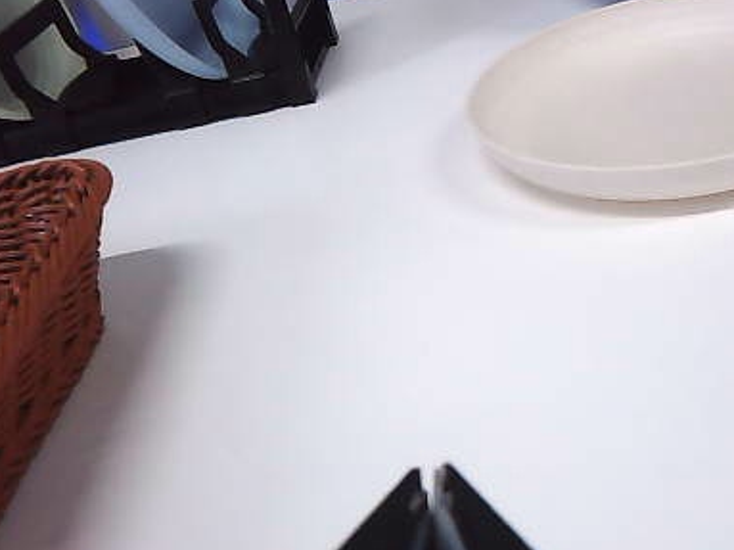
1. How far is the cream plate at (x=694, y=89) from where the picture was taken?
43.3 cm
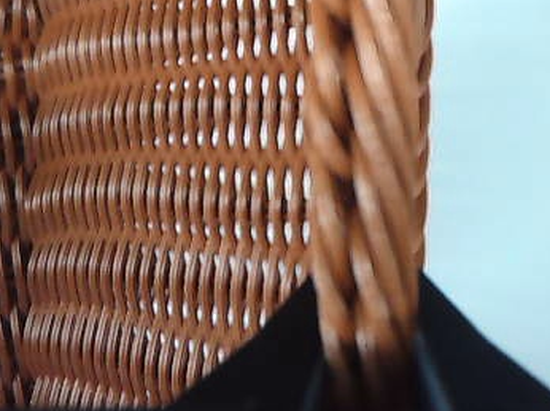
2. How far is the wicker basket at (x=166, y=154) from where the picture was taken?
21.4 cm
